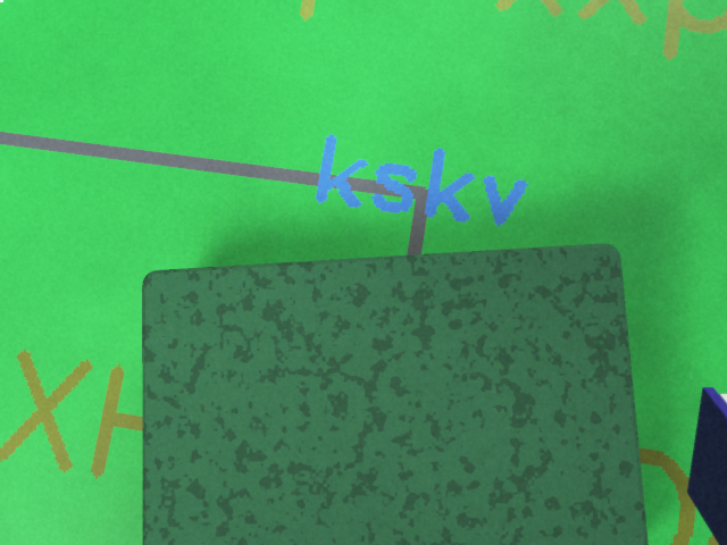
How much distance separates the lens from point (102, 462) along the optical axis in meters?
0.235

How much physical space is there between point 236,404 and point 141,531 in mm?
49

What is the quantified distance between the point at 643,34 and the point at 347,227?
0.089m

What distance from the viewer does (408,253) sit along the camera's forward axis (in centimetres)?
23.8

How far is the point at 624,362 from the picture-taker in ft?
0.665

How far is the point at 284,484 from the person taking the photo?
20.4cm

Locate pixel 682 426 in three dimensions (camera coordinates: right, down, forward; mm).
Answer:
(74, 36, 225)

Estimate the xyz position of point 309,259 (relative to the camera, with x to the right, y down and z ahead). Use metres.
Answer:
(-0.014, -0.003, 0.240)

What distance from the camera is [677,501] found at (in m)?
0.222

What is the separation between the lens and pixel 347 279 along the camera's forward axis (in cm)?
21.1

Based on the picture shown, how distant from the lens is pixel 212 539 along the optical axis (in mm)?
203

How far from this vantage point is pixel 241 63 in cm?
25.1

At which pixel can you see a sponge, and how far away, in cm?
(392, 402), 20.5 cm

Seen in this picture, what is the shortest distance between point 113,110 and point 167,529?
0.364 feet

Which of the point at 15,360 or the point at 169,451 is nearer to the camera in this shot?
the point at 169,451

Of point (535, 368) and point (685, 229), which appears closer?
point (535, 368)

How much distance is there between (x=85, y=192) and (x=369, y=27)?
3.36 inches
